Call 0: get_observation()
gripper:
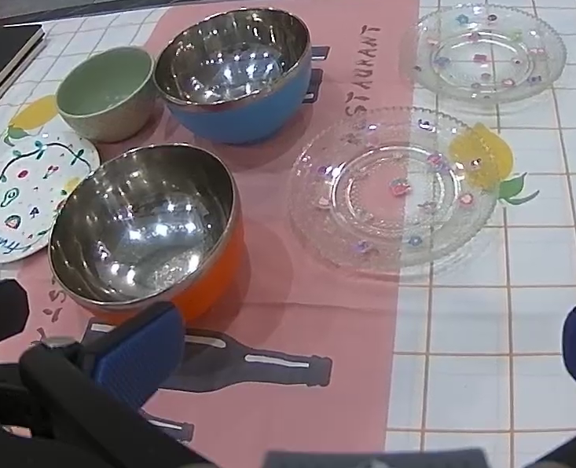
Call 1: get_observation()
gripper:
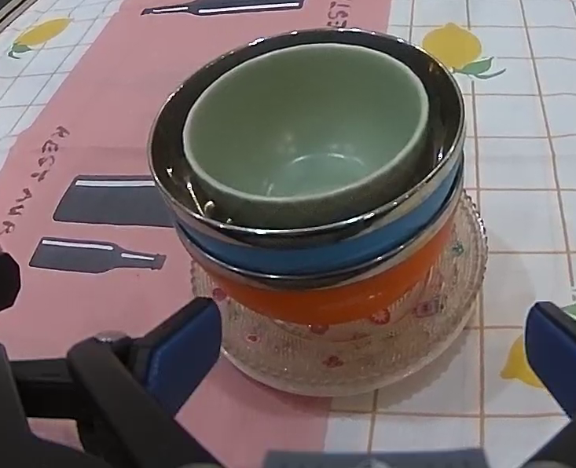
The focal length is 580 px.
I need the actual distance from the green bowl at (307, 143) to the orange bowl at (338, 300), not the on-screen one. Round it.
Approximately 8 cm.
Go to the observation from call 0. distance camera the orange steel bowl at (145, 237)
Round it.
39 cm.
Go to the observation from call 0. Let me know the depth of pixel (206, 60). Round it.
About 48 cm from the camera.
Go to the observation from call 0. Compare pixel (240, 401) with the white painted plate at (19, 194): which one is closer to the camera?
Pixel (240, 401) is closer to the camera.
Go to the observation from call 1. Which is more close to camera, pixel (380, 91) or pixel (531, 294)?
Pixel (380, 91), it seems.
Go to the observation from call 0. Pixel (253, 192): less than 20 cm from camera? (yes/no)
no
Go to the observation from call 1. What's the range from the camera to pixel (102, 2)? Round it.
About 61 cm from the camera.
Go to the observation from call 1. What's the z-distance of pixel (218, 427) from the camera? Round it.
About 27 cm from the camera.
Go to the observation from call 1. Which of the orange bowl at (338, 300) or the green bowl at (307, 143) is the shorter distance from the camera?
The orange bowl is closer.
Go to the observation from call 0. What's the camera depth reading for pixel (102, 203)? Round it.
39 cm, roughly.
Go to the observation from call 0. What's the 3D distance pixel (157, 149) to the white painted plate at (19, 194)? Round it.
About 19 cm, straight-line.
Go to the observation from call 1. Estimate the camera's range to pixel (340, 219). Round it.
20 cm or so.
